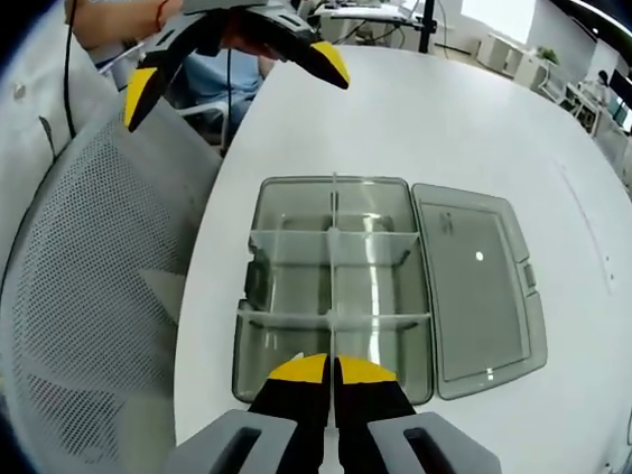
> Which one's further back, the surface at [276, 375] or the surface at [239, 175]? Answer in JSON.
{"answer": "surface at [239, 175]"}
> Where along the depth axis is the surface at [475, 198], counting from the camera, in centimeters? Answer in JSON.
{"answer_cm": 18}
> What distance is the surface at [358, 365] from the camera at, in centimeters? Answer in JSON.
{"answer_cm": 9}
> camera distance: the surface at [451, 86] less than the surface at [143, 195]? Answer in JSON.
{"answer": false}
> What's the depth of the surface at [430, 254] in this frame, in centimeters? Answer in JSON.
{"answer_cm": 16}
> Let me check the distance from the surface at [143, 195] to the surface at [239, 175]. [centimeters] Answer in JSON.
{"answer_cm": 11}
> Give me the direct distance from the surface at [451, 86] to the surface at [430, 254]. [centimeters] Answer in JSON.
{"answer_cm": 45}
